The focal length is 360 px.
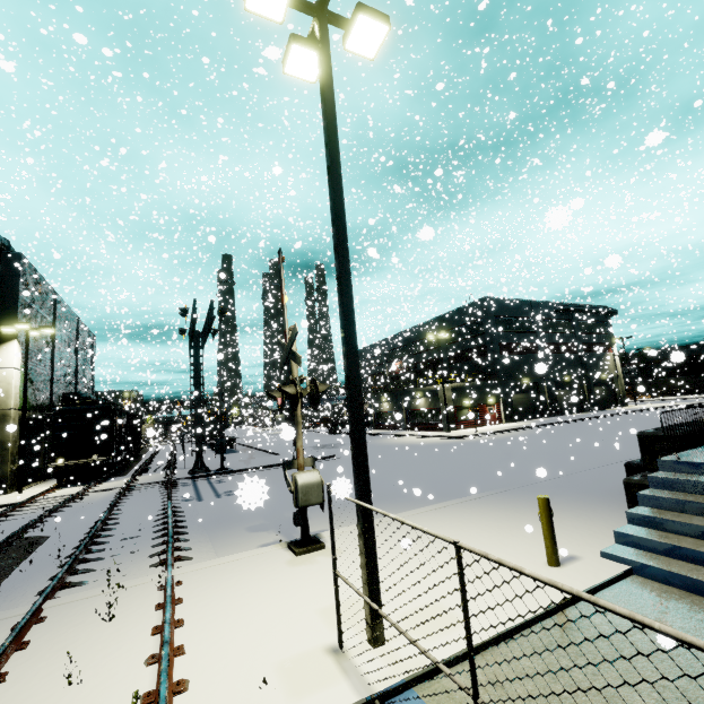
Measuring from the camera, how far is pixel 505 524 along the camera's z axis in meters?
8.56

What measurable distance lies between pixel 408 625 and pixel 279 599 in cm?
229

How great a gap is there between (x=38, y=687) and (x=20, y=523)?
44.0 ft

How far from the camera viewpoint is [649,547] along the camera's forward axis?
6227 millimetres

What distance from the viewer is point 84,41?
460 cm

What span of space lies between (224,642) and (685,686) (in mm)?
5425

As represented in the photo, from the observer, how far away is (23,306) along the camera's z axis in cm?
2380

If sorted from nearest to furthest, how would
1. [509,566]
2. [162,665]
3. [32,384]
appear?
1. [509,566]
2. [162,665]
3. [32,384]

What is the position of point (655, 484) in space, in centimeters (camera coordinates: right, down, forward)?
(628, 274, 739)

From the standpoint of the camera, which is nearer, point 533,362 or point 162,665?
point 162,665

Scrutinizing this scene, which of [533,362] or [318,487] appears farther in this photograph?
[533,362]

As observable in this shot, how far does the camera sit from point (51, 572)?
843cm

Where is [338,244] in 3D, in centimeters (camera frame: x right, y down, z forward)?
(-20, -160, 544)

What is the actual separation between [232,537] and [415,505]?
18.9 feet

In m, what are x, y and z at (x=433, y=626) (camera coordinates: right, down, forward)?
(1.12, 3.76, 4.91)

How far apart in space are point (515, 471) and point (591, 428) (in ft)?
62.2

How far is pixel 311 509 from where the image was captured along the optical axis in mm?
12698

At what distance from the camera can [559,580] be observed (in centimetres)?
581

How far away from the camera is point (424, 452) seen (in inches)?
971

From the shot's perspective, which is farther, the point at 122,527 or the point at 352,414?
the point at 122,527

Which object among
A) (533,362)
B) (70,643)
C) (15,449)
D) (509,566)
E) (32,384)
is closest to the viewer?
(509,566)

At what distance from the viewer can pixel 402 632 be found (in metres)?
3.33

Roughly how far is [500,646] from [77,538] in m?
12.3
